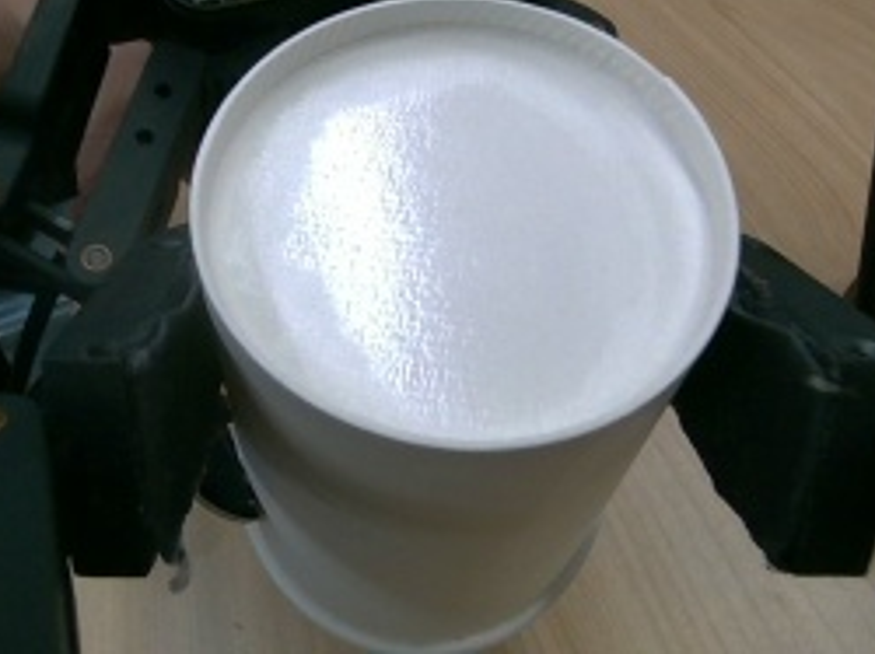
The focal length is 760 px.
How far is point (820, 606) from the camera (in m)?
0.191
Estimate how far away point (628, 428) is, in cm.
7.0
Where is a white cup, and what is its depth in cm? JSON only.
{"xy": [467, 208], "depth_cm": 8.2}
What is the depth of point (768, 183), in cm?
29.3
